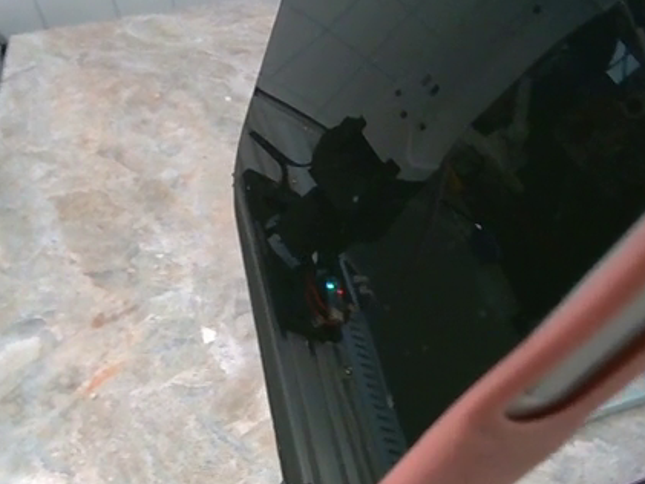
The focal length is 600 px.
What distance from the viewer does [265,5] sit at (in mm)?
641

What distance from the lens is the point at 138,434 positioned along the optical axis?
32.4 centimetres

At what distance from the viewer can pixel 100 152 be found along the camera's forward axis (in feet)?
1.617

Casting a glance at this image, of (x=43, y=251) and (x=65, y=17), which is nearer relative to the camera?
(x=43, y=251)

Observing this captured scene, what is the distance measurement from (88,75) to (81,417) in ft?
1.170

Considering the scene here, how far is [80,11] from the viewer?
69.0 centimetres

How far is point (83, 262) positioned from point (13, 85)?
254mm

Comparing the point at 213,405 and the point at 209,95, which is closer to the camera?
the point at 213,405

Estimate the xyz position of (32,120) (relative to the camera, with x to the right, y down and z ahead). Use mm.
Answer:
(-250, -105, 528)

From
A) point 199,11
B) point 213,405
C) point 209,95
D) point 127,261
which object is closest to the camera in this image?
point 213,405

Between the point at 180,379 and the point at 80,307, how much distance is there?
9.2 cm

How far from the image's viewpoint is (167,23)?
0.628 m

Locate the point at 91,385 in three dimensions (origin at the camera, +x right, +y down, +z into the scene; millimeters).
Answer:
(-135, 84, 347)

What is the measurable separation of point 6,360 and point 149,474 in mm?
125

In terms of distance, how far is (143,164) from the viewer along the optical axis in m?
0.479

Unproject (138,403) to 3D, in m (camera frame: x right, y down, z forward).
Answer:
(-0.104, 0.092, 0.337)

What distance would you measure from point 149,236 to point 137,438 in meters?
0.152

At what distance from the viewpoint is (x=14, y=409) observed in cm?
33.9

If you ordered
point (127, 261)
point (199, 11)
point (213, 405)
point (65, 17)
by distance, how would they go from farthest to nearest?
point (65, 17)
point (199, 11)
point (127, 261)
point (213, 405)

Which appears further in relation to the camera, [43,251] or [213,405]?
[43,251]

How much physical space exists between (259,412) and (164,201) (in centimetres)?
19.1

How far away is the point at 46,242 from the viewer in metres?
0.427

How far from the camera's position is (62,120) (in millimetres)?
526
